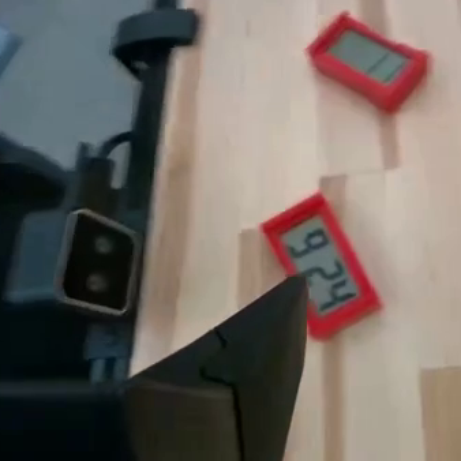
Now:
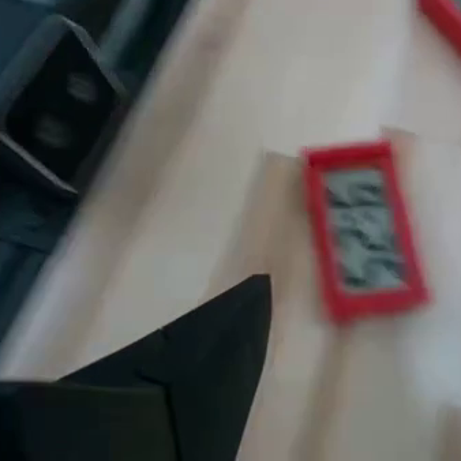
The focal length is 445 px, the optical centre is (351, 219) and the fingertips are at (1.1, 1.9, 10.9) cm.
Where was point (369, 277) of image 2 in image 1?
[336, 298]
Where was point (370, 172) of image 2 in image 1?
[314, 220]
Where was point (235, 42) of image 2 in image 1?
[197, 156]
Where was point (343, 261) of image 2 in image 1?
[313, 294]
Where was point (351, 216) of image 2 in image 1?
[309, 259]
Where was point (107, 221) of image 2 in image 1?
[156, 321]
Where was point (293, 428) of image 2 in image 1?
[318, 421]
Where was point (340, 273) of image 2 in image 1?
[314, 303]
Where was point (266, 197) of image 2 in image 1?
[252, 264]
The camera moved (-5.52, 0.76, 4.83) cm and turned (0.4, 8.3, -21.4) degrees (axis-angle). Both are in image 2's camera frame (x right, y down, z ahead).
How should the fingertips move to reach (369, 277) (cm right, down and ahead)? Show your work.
Match in image 1: (336, 298)
Lens distortion: small
With the camera's turn undone = (336, 298) rotated by (-0.4, -8.3, 21.4) degrees = (243, 280)
Disparity in x = 243 - 369 = -126 px
Pixels from centre = 243 - 351 = -108 px
Depth = (focal length * move right - pixels from centre * move ahead) / disparity = (445 * (-5.52) - (-108) * 4.83) / (-126) = (-2456.4 - (-521.64)) / (-126) = -1934.76 / (-126) = 15.4 cm
Right of the camera = (x - centre x) * depth / focal length = (369 - 351) * 15.4 / 445 = 0.6 cm
Down from the camera = (y - centre y) * depth / focal length = (277 - 219) * 15.4 / 445 = 2.0 cm
From the fingertips = (right, down, depth) - fingertips = (0.6, 2.0, 15.4) - (1.1, 1.9, 10.9) = (-0.5, 0.1, 4.5) cm
Between the fingers? no
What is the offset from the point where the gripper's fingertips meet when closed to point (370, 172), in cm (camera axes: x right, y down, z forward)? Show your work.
Match in image 1: (314, 220)
Lens distortion: small
With the camera's turn undone = (314, 220) rotated by (-0.4, -8.3, 21.4) degrees = (251, 197)
Disparity in x = 251 - 370 = -119 px
Pixels from centre = 251 - 351 = -100 px
Depth = (focal length * move right - pixels from centre * move ahead) / disparity = (445 * (-5.52) - (-100) * 4.83) / (-119) = (-2456.4 - (-483)) / (-119) = -1973.4 / (-119) = 16.6 cm
Right of the camera = (x - centre x) * depth / focal length = (370 - 351) * 16.6 / 445 = 0.7 cm
Down from the camera = (y - centre y) * depth / focal length = (172 - 219) * 16.6 / 445 = -1.8 cm
From the fingertips = (right, down, depth) - fingertips = (0.7, -1.8, 16.6) - (1.1, 1.9, 10.9) = (-0.4, -3.7, 5.7) cm
Between the fingers? no
